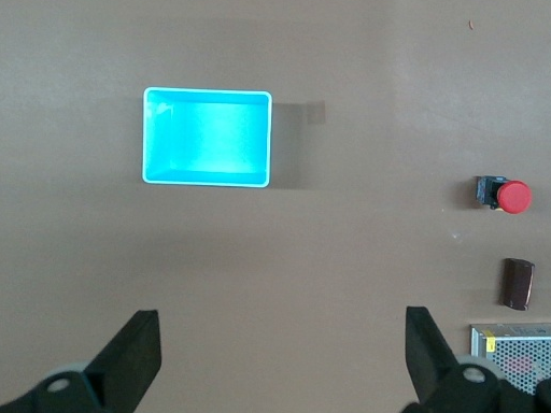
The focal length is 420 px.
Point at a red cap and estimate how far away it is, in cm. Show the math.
Position in the image: (514, 196)
Endpoints: (497, 197), (531, 197)
Size in pixels = 531 − 497 = 34 px
True size ≈ 3.8 cm
Distance from the camera = focal length × true size ÷ size in pixels = 420 × 3.8 ÷ 34 = 46.9 cm
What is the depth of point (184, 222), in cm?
54.0
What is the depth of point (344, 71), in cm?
53.2
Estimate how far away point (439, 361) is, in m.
0.115
